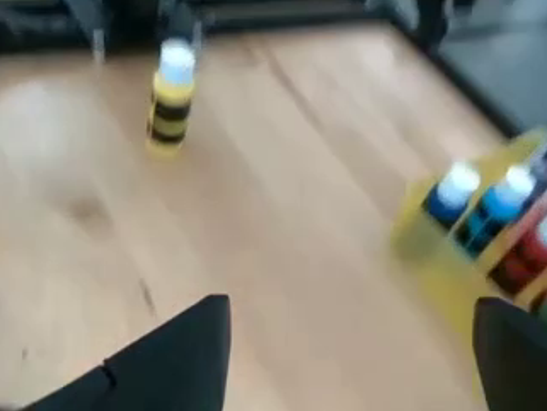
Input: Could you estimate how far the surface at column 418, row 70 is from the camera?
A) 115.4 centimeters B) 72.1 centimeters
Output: B
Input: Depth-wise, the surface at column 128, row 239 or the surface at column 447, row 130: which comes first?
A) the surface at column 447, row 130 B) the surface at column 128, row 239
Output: B
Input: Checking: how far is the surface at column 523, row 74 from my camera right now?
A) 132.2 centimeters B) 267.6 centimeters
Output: B
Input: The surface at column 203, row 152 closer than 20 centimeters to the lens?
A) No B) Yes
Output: A
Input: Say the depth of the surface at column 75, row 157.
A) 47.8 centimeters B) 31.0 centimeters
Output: A
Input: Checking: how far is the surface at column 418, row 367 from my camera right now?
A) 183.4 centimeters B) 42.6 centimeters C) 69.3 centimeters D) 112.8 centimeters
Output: B
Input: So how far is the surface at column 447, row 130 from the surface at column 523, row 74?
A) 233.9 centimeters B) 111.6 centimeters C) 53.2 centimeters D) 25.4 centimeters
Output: A
